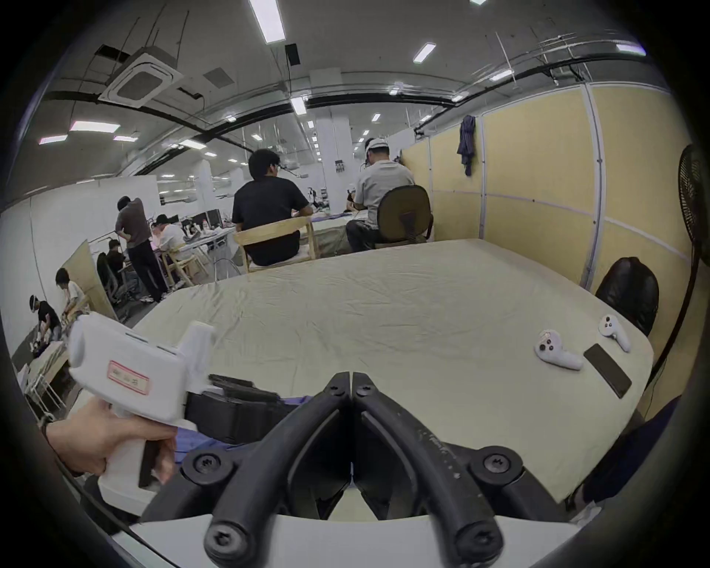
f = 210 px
**Nearer to camera: the spot at pixel (x=413, y=263), or the spot at pixel (x=394, y=317)? Answer in JSON.**
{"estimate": "spot at pixel (x=394, y=317)"}

**Nearer to camera: the spot at pixel (x=342, y=173), or the spot at pixel (x=493, y=199)? Answer in JSON.**
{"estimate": "spot at pixel (x=493, y=199)"}

**Nearer to camera: the spot at pixel (x=303, y=238), or the spot at pixel (x=435, y=179)? Answer in JSON.**
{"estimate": "spot at pixel (x=303, y=238)"}

**How far into the scene is the spot at pixel (x=242, y=243), counting from the camera? Measure in feet. Answer in JSON.**
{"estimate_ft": 3.9}

**So how far is the spot at pixel (x=493, y=199) from the spot at pixel (x=242, y=243)? Measure in feet. Answer in JSON.**
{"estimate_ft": 5.9}

**If you measured straight from the spot at pixel (x=303, y=238) to the spot at pixel (x=435, y=179) with a ruler, what would you get? Measure in feet. Answer in JSON.**
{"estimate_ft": 5.5}

